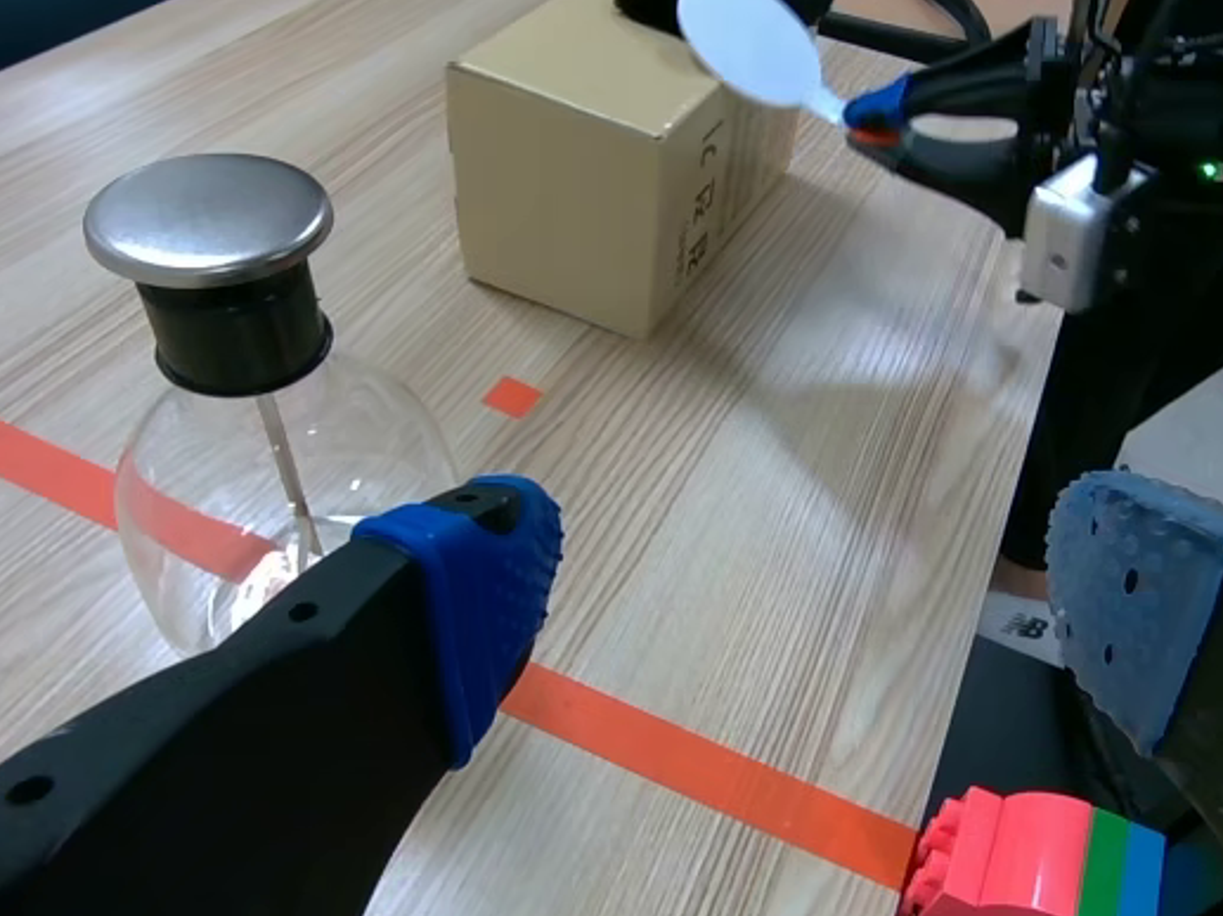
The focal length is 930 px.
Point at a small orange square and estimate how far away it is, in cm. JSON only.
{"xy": [512, 398], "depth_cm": 38.1}
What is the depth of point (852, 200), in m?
0.504
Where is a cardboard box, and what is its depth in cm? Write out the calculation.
Location: (611, 164)
Opposite edges: (510, 26), (695, 281)
Apparent size = √((695 − 510)² + (281 − 26)²) = 315 px
Physical size ≈ 12.9 cm
Distance = focal length × physical size / apparent size = 930 × 12.9 / 315 = 38.1 cm
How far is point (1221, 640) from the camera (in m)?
0.094
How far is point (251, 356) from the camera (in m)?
0.211
